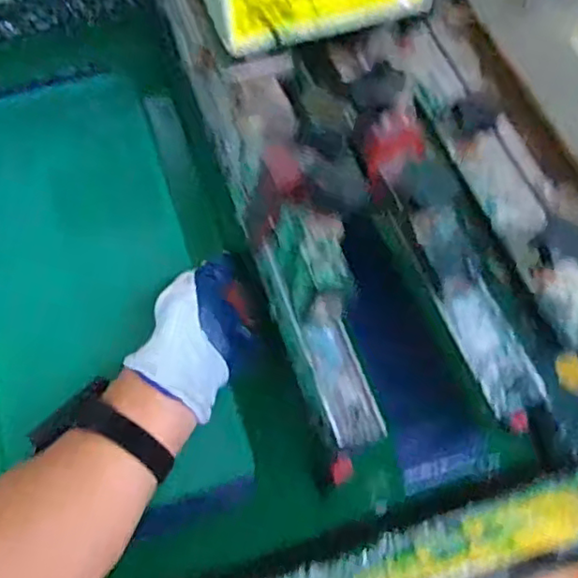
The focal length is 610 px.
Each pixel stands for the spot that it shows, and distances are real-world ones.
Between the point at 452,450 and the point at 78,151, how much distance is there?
0.489 m

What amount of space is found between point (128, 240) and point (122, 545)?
1.145 ft

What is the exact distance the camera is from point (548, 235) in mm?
517

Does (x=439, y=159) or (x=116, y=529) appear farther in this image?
(x=439, y=159)

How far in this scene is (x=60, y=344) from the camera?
606 millimetres

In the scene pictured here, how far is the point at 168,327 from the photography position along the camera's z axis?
1.476 feet

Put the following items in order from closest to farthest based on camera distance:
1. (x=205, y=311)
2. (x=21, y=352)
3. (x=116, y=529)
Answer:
(x=116, y=529) < (x=205, y=311) < (x=21, y=352)

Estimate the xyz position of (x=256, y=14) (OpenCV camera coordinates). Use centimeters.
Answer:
(-1.9, -15.4, 39.5)

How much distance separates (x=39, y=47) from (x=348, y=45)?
51.6cm

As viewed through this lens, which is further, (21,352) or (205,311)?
(21,352)

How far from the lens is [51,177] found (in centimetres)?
65.4

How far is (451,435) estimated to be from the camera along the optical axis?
512 mm

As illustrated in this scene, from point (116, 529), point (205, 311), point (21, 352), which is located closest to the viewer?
point (116, 529)

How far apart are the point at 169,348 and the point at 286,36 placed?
21.5 centimetres

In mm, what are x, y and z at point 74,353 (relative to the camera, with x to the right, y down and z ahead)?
(-215, 69, 607)

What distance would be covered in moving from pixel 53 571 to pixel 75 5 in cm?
71.4

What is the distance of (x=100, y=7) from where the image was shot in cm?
83.7

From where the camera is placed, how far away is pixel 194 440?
0.500m

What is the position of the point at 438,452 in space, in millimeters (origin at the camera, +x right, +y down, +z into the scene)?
(129, 142, 504)

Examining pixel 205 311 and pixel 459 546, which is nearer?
pixel 459 546

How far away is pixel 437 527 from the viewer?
41.9cm

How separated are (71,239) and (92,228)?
0.078 feet

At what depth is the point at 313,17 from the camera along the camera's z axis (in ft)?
1.346
